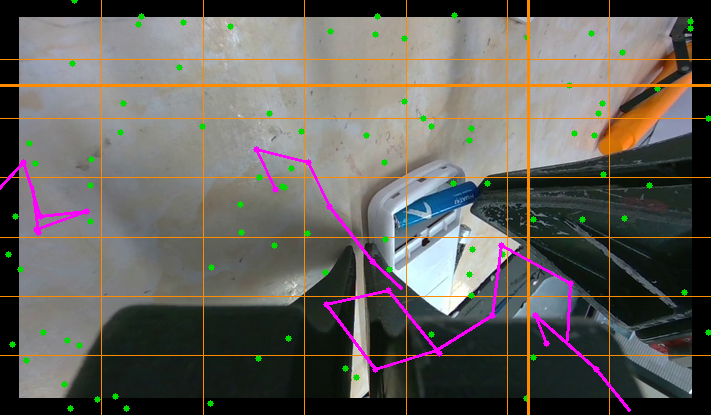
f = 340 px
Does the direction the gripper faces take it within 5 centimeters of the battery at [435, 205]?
yes

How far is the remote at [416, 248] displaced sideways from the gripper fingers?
That's 2.6 centimeters right.

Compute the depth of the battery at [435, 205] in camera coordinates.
15.1 centimeters.

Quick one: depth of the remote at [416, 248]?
Roughly 16.3 centimeters from the viewpoint.

